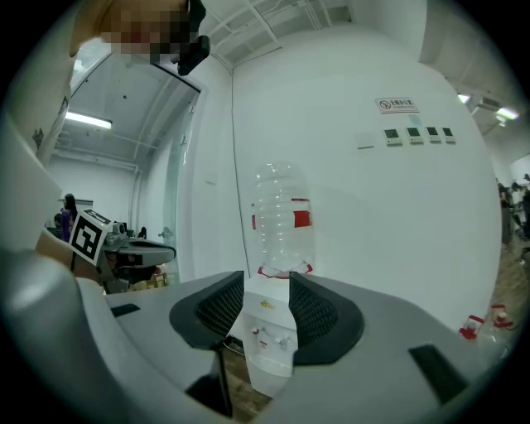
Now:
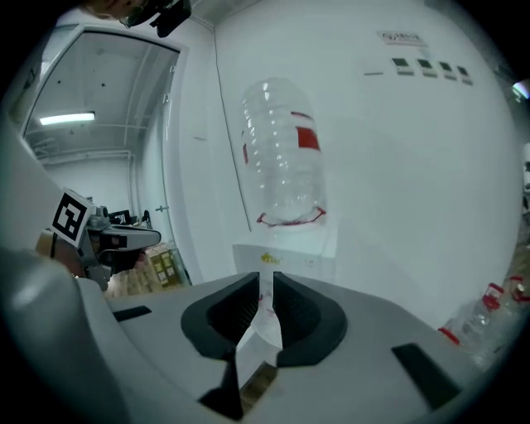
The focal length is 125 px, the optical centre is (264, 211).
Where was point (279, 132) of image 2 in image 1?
[281, 215]
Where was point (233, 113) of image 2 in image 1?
[243, 166]
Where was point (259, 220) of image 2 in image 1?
[260, 272]
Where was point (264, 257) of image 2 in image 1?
[263, 303]
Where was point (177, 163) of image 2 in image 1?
[189, 204]
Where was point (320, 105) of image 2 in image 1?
[316, 176]
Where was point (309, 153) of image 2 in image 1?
[302, 229]
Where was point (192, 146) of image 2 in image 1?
[203, 189]
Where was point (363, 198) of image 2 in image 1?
[344, 256]
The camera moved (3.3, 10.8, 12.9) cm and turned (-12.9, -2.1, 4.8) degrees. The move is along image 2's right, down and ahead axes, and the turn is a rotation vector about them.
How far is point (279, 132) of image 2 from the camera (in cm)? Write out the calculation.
Same point in image 1: (281, 215)
Lens distortion: too large to triangulate
Depth by eye ≈ 28.0 cm
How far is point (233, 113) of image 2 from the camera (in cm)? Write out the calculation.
Same point in image 1: (243, 166)
Lens distortion: too large to triangulate
Depth by eye ≈ 62.5 cm
